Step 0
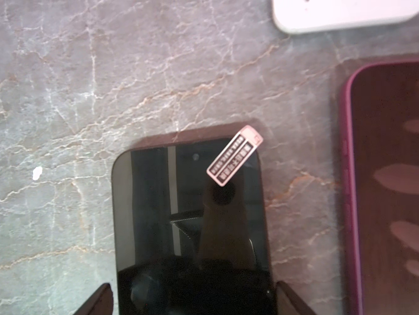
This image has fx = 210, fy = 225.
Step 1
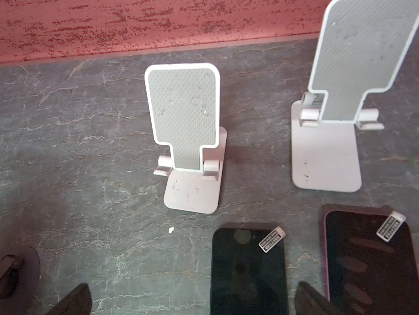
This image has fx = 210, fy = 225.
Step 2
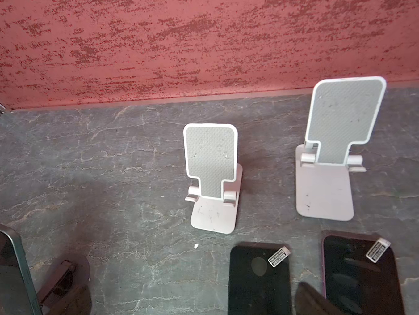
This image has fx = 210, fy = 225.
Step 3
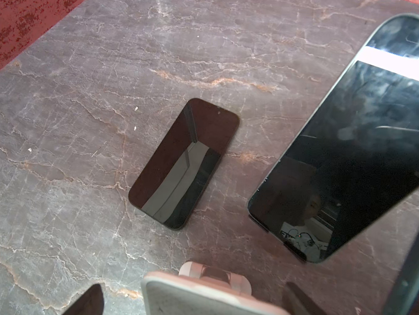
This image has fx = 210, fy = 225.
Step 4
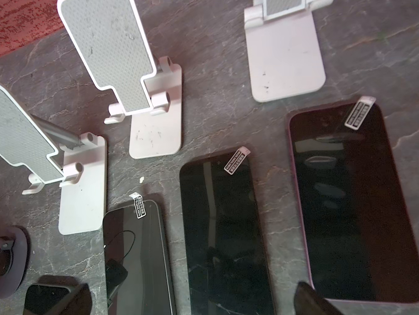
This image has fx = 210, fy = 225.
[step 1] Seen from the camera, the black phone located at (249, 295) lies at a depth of 200 millimeters.
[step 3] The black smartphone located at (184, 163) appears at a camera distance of 237 millimeters.
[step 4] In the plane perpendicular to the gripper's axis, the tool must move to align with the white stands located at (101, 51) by 73 millimeters to the left and 97 millimeters up.
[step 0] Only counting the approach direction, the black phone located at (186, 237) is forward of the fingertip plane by 13 millimeters.
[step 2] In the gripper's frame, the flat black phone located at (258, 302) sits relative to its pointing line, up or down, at 147 millimeters down.
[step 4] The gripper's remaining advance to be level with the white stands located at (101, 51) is 147 millimeters.
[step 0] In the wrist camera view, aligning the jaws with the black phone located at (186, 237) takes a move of 0 millimeters to the left and 20 millimeters up.
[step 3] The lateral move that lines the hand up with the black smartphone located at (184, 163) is 3 millimeters to the left.
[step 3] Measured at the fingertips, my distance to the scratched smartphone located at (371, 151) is 134 millimeters.
